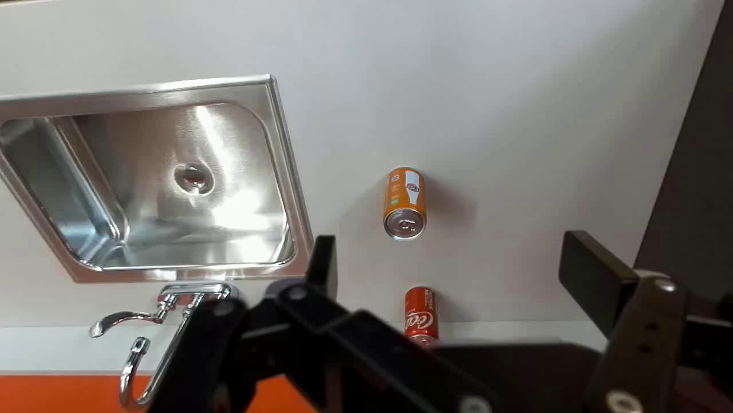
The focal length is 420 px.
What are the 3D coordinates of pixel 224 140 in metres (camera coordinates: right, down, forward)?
(-0.223, -0.103, 0.641)

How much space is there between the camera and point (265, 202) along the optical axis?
70.3 centimetres

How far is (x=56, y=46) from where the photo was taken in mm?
544

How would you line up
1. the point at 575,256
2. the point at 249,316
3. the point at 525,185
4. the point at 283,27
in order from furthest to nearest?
the point at 525,185
the point at 283,27
the point at 575,256
the point at 249,316

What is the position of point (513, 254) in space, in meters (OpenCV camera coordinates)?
(0.230, 0.074, 0.676)

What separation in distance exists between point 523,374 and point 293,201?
1.888ft

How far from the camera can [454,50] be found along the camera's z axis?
50.3 centimetres

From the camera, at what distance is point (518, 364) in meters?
0.091

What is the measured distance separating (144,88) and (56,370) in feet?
2.155

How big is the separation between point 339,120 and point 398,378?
513mm

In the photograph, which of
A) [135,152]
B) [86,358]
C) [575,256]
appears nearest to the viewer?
[575,256]

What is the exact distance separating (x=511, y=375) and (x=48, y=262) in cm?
94.8

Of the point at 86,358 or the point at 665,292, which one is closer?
the point at 665,292

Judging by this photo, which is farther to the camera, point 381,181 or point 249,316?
point 381,181

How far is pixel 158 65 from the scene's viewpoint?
54.5 cm

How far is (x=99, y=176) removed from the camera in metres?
0.735

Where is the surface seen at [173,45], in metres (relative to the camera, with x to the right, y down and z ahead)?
(-0.248, -0.205, 0.530)

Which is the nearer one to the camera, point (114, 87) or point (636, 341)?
point (636, 341)

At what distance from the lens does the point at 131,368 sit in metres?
0.790

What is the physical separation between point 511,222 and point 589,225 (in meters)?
0.114

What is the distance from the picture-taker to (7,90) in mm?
584

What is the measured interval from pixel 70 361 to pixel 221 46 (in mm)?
744

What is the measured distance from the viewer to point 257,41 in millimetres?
517
